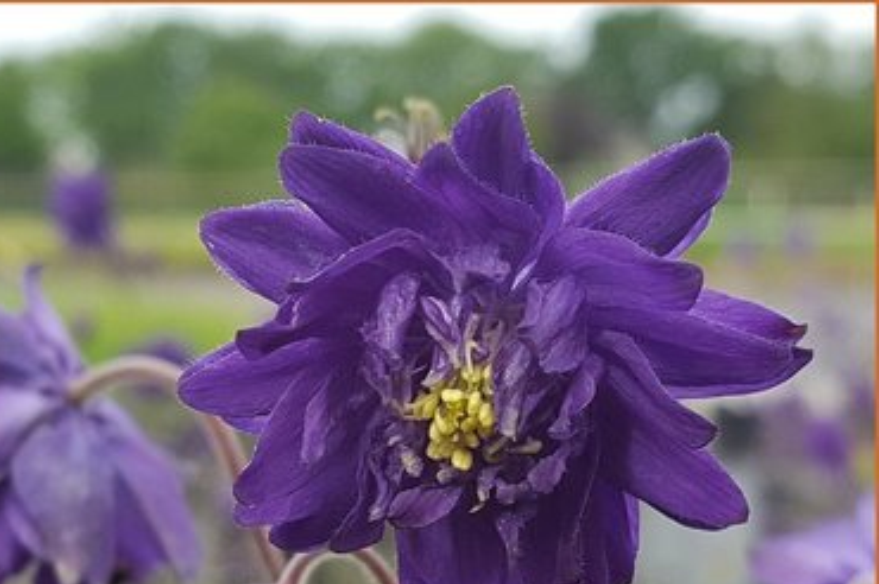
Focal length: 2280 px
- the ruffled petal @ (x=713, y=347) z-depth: 0.184 meters
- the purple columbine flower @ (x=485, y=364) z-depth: 0.187 meters
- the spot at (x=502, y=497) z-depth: 0.182 meters
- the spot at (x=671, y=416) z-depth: 0.180 meters
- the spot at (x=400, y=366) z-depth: 0.185 meters
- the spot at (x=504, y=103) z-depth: 0.181 meters
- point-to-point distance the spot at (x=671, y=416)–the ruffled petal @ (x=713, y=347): 0.008 meters
